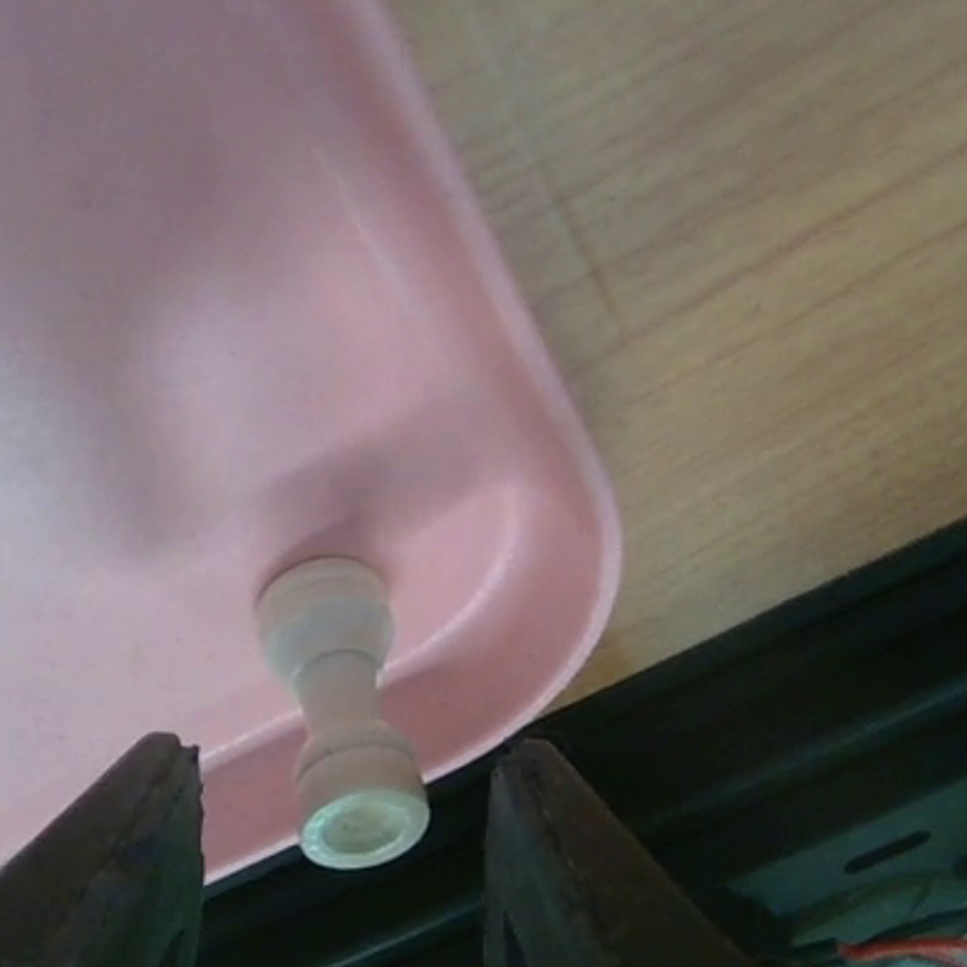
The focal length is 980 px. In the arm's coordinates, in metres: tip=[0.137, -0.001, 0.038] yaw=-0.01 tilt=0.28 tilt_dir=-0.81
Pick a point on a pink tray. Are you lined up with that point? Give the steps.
Pink tray: at (33, 286)
Spot straight below the gripper: (356, 791)
Gap right in the picture ≈ -0.024 m
Gap up in the picture ≈ 0.043 m
Picture right, in the arm's axes = (cos(yaw), sin(yaw)) = (cos(-0.01), sin(-0.01)) = (1.000, -0.010)
Picture up, in the arm's axes = (-sin(yaw), cos(yaw)) = (0.010, 1.000)
Move = gap right × picture right + gap up × picture up = -0.024 × (1.000, -0.010) + 0.043 × (0.010, 1.000) = (-0.024, 0.043) m
Goal = tip + move = (0.137, -0.001) + (-0.024, 0.043) = (0.113, 0.042) m
Distance to move = √((-0.024)² + 0.043²) = 0.049 m
Lined up (within 0.02 m)? 0.049 ≥ 0.02, so no
